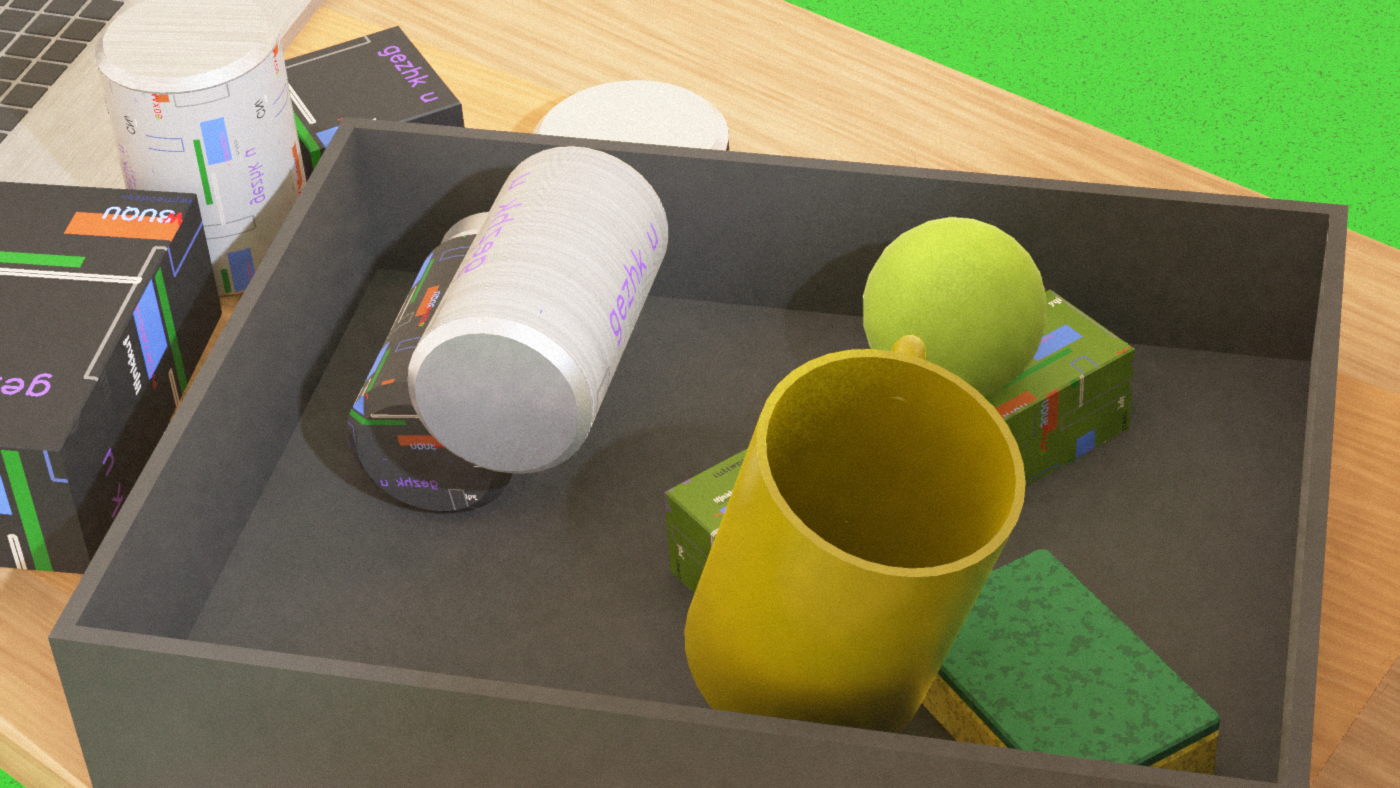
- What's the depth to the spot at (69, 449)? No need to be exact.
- I'd say 95 cm.
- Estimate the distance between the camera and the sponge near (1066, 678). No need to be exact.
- 88 cm, roughly.
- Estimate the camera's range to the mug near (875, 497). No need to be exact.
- 87 cm from the camera.
